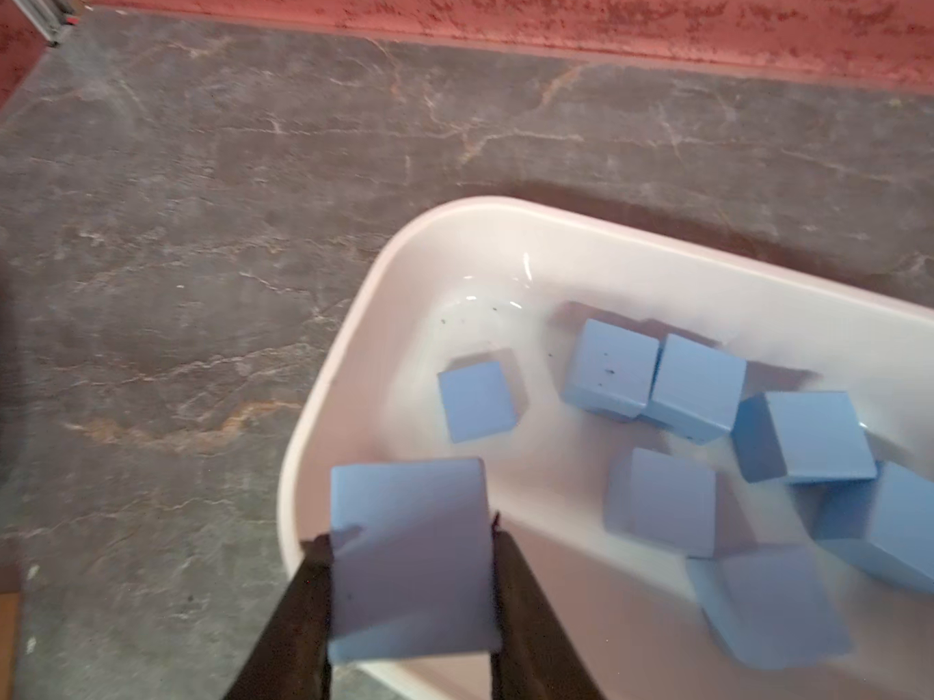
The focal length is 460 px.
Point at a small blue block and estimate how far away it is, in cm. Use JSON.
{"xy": [801, 439], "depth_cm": 17.0}
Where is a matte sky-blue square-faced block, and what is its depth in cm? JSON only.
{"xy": [409, 513], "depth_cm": 8.4}
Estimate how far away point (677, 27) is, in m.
0.30
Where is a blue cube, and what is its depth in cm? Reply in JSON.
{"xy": [660, 504], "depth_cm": 16.8}
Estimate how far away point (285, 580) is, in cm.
20.6
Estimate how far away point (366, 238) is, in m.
0.28
